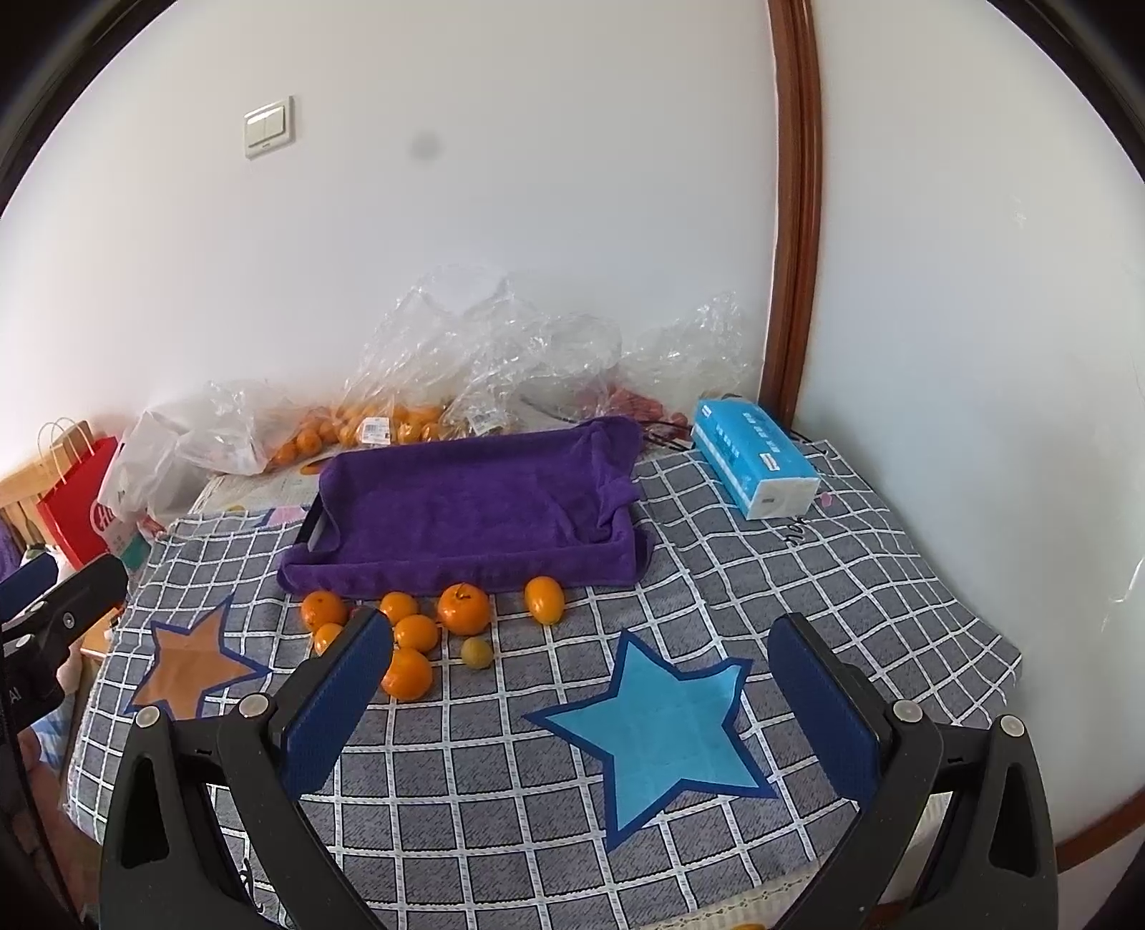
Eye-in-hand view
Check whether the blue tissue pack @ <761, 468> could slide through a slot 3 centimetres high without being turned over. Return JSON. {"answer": false}
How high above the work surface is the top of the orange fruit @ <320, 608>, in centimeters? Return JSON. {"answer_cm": 2.7}
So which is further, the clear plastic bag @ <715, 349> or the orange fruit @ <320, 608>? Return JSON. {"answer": "clear plastic bag"}
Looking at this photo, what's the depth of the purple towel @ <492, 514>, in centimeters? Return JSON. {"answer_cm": 44.9}
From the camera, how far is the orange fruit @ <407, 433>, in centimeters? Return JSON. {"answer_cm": 54.7}
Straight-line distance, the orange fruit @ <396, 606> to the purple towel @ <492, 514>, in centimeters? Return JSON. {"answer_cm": 15.2}
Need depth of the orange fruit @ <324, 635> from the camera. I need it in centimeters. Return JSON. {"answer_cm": 29.4}
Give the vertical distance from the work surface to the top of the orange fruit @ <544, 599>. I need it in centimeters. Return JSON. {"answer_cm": 2.0}
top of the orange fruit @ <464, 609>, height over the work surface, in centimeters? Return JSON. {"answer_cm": 3.0}
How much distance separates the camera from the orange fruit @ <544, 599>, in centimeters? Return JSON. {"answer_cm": 33.7}
